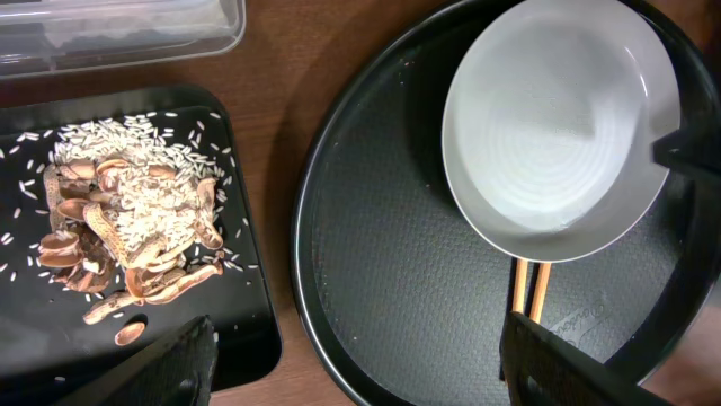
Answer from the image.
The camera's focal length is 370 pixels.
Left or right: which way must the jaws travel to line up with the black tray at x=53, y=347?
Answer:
My answer: left.
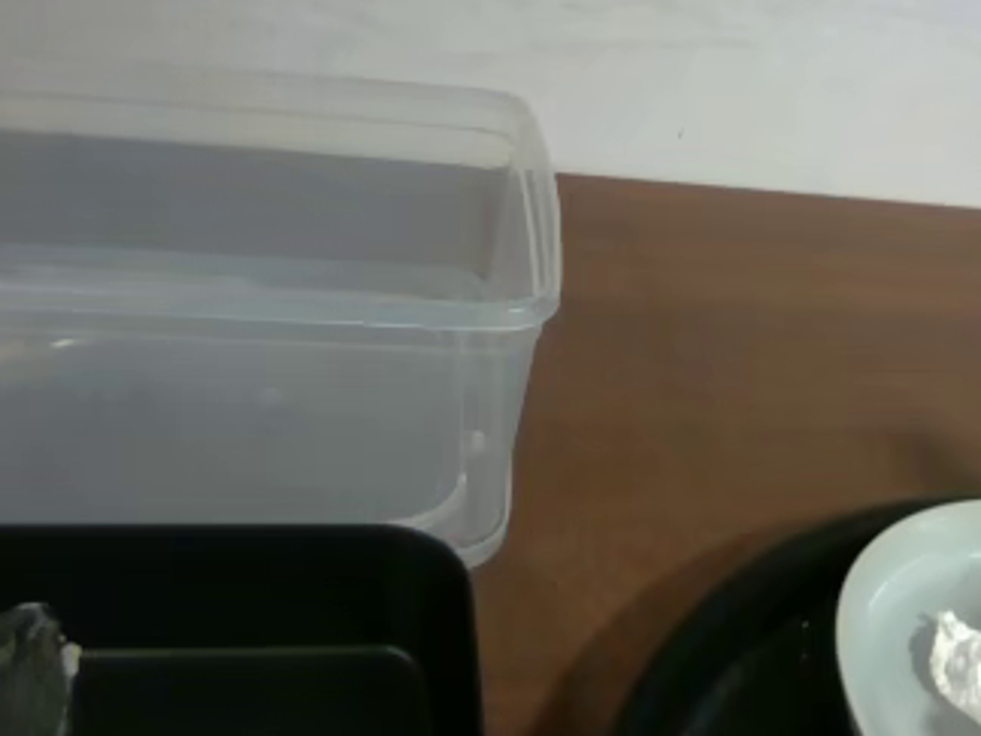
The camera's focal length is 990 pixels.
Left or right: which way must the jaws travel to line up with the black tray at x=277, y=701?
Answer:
My answer: left.
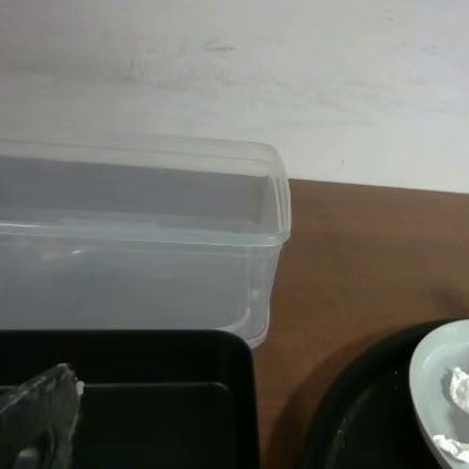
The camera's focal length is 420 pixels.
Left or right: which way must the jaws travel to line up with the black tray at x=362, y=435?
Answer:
My answer: right.
